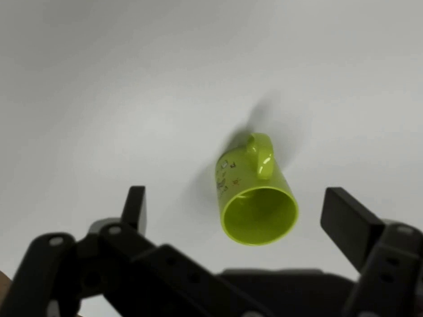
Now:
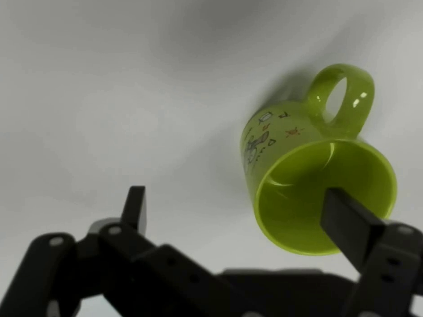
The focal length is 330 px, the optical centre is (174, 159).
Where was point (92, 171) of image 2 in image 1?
hidden
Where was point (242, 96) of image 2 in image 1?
[209, 150]
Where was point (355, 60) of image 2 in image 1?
[272, 117]
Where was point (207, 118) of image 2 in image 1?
[190, 167]
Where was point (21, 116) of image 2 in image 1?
[74, 189]
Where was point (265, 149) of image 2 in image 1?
[224, 192]
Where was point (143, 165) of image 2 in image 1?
[157, 201]
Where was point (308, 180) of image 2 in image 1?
[262, 192]
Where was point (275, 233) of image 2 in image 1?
[240, 236]
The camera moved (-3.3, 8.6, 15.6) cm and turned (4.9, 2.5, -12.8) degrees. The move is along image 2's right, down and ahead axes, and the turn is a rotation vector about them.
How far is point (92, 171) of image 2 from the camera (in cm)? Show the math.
Same point in image 1: hidden, so can't triangulate
Depth ≈ 31.7 cm
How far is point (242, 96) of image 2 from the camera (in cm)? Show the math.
Same point in image 1: (209, 150)
Lens distortion: small
Corrected for the turn = (209, 150) rotated by (-4.9, -2.5, 12.8) degrees = (193, 184)
Disparity in y = 184 - 96 = 88 px
Pixels from centre = 184 - 159 = 25 px
Depth = (focal length × move down - pixels from centre × move ahead) / disparity = (330 × 8.6 - 25 × 15.6) / 88 = (2838 - 390) / 88 = 2448 / 88 = 27.8 cm
